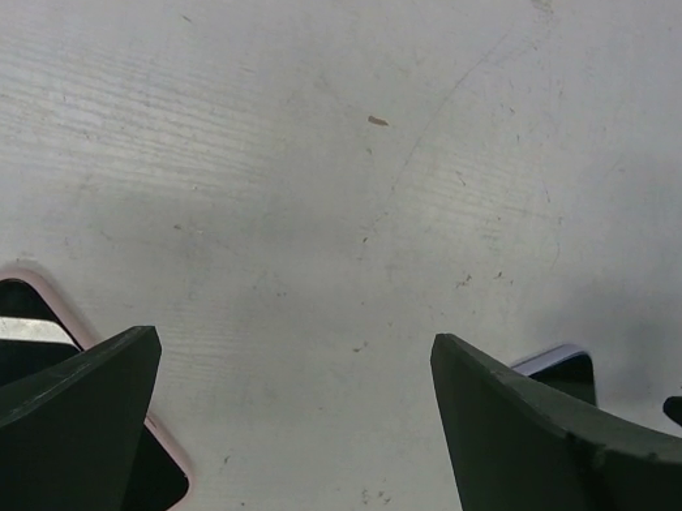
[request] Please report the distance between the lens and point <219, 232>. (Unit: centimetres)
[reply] 26.5 centimetres
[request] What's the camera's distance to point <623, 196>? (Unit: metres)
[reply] 0.367 metres
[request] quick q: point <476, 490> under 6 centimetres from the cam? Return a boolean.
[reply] false
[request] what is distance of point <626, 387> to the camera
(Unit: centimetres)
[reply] 39.6 centimetres
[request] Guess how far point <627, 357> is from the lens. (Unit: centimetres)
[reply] 39.2 centimetres
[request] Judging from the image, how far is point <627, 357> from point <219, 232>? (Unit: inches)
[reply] 12.5 inches
